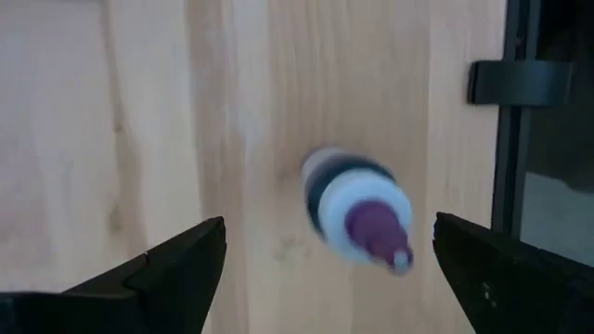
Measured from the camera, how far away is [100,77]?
180 mm

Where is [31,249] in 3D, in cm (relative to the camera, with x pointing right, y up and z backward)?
(-17.4, -5.1, -19.2)

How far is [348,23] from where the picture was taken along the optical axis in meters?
0.183

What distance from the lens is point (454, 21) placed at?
0.612ft

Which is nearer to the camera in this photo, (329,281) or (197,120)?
(197,120)

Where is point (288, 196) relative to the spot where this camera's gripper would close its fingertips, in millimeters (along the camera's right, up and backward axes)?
(-17, 2, -87)

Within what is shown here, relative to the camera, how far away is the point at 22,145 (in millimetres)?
183

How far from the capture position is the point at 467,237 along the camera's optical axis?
0.283 ft

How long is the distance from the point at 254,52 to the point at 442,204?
15.8cm

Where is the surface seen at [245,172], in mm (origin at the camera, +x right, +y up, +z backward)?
(-35, -1, -193)

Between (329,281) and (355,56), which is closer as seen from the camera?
(355,56)

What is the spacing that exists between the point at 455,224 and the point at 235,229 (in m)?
0.141

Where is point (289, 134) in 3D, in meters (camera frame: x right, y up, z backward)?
(-0.007, 0.022, -0.191)

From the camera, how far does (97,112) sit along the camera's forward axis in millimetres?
183

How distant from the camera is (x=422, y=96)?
0.192m

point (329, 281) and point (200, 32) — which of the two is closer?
point (200, 32)

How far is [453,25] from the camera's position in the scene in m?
0.187

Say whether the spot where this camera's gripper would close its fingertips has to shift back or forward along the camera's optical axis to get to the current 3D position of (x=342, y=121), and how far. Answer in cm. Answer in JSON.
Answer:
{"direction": "forward", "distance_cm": 8.2}

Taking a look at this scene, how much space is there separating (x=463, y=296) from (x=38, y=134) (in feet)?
0.777

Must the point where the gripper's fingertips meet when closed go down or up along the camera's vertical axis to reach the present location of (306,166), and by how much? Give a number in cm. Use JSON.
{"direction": "up", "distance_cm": 2.1}

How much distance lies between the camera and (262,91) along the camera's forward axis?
186 millimetres

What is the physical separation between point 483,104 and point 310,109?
0.110 m

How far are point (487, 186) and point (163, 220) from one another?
0.715 ft

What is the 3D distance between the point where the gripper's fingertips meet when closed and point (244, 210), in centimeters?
9.9

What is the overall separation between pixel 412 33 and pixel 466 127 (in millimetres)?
70
